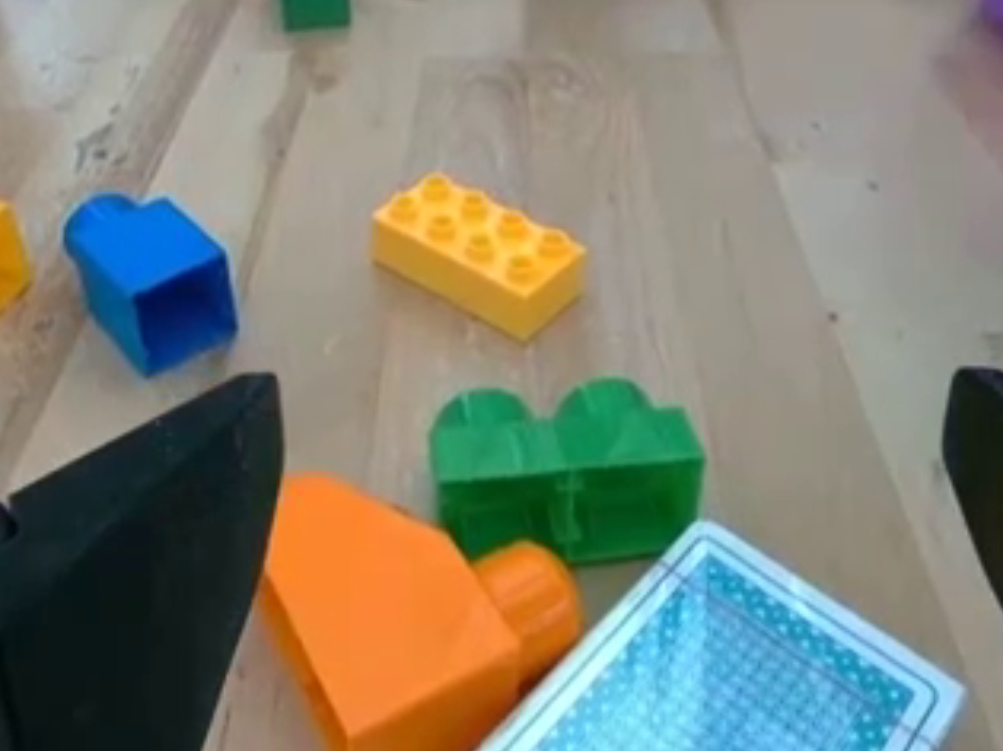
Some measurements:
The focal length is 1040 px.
Left/right direction to push the blue brick seen at (148, 259) to the green brick seen at (581, 482): right.
In this photo, the way the blue brick seen at (148, 259) must go, left or right, to reach the yellow brick seen at (488, 259) is right.
Toward the yellow brick seen at (488, 259), the green brick seen at (581, 482) must move in the image in this vertical direction: up.
The answer for where the green brick seen at (581, 482) is vertically in the image relative to the blue brick seen at (148, 259) is down.
